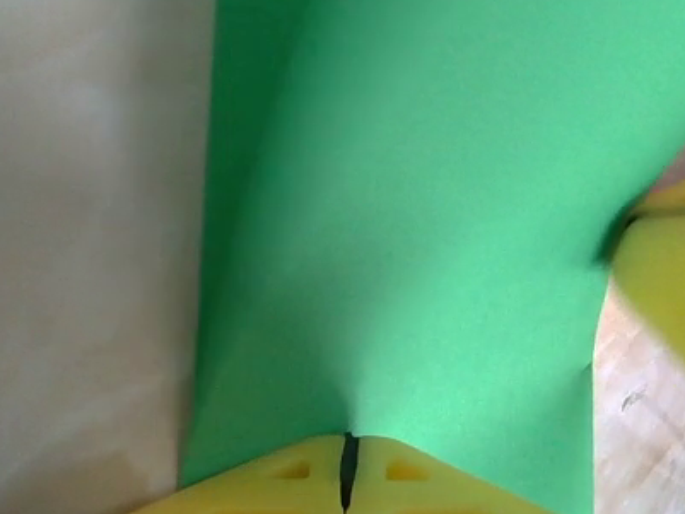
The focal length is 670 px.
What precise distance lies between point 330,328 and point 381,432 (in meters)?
0.03

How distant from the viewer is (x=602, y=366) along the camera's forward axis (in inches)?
5.63

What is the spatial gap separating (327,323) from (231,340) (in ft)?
0.05

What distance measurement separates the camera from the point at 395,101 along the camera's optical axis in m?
0.07

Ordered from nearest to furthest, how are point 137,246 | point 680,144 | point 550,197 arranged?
1. point 137,246
2. point 550,197
3. point 680,144

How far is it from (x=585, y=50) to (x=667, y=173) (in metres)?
0.05

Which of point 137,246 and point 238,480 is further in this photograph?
point 238,480

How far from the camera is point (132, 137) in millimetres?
49

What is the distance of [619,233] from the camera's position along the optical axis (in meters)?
0.12

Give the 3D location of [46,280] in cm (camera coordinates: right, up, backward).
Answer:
(-2.1, -0.2, -4.8)

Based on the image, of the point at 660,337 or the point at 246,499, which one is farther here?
the point at 660,337

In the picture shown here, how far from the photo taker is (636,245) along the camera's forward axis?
0.398ft

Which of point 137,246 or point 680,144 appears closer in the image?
point 137,246

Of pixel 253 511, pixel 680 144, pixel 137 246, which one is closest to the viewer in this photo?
pixel 137 246

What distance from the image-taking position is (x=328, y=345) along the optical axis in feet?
0.27

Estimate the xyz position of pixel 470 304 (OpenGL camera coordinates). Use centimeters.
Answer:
(1.9, -0.7, -10.0)

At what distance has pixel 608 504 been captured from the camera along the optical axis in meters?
0.20

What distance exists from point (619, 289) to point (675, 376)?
0.08 metres

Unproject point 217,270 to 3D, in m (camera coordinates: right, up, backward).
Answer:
(-0.012, -0.001, -0.062)

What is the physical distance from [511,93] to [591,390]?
0.08m

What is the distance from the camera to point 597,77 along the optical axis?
9.4 cm

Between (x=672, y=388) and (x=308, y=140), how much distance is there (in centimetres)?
16.4

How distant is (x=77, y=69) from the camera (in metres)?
0.04
